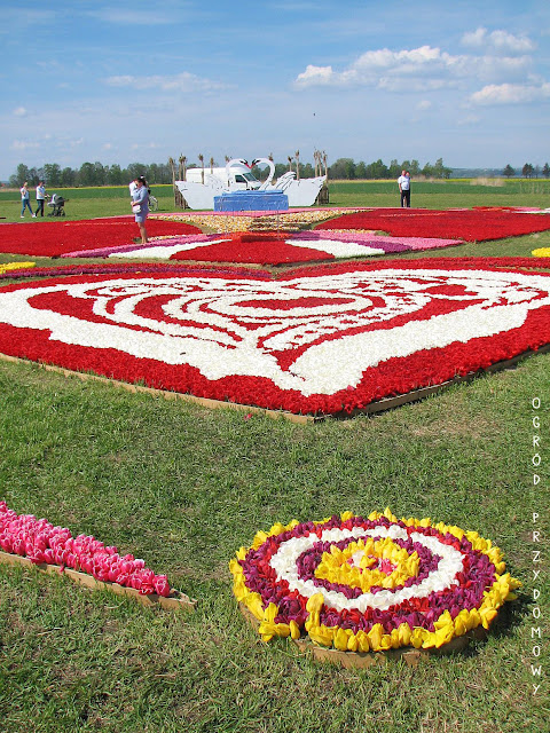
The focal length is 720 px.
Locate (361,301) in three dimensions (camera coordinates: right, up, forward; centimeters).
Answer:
(104, 78, 869)

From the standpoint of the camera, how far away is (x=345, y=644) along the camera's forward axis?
2600 millimetres

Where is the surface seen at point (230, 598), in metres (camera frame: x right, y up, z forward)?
(-0.19, -0.99, 3.06)

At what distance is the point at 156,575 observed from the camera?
3.20 m

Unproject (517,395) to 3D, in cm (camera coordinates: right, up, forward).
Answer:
(180, -22, 534)

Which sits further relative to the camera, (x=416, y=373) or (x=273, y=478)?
(x=416, y=373)

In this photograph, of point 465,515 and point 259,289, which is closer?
point 465,515

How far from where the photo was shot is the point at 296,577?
2.92 m

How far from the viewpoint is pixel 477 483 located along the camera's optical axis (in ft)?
13.0

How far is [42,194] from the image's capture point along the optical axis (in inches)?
1366

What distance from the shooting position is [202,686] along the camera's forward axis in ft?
8.43

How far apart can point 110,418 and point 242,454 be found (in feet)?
3.99

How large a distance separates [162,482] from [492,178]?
6957cm

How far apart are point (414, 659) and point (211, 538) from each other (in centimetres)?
127

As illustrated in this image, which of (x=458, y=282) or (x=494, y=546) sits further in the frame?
(x=458, y=282)

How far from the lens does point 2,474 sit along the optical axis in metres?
4.34

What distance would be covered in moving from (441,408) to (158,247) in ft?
39.5

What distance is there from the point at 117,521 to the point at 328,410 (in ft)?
5.78

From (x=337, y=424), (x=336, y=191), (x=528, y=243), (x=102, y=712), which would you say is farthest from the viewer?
(x=336, y=191)

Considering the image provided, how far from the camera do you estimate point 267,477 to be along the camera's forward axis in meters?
4.16

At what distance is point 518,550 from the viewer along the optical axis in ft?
10.9

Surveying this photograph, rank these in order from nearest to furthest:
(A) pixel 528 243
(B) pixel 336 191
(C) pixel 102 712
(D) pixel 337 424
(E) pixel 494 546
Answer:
(C) pixel 102 712, (E) pixel 494 546, (D) pixel 337 424, (A) pixel 528 243, (B) pixel 336 191

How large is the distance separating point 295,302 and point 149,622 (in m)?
6.08
